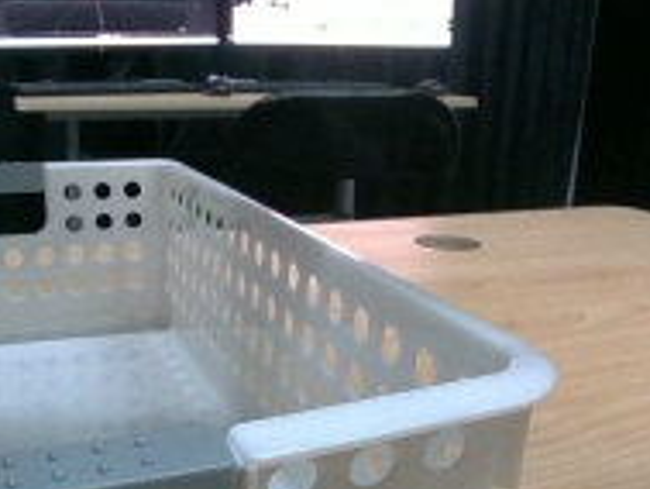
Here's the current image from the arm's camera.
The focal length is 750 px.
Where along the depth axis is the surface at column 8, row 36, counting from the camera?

Depth: 66.5 inches.

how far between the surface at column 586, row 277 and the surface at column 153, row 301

Estimated: 11.4 inches.

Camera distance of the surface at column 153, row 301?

14.8 inches or so.

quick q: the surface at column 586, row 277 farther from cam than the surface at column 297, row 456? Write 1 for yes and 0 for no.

1

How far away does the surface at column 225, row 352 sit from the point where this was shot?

The surface at column 225, row 352 sits about 12.0 inches away.

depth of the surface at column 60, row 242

Its depth is about 14.2 inches.

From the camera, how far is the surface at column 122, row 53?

Somewhere near 73.1 inches.

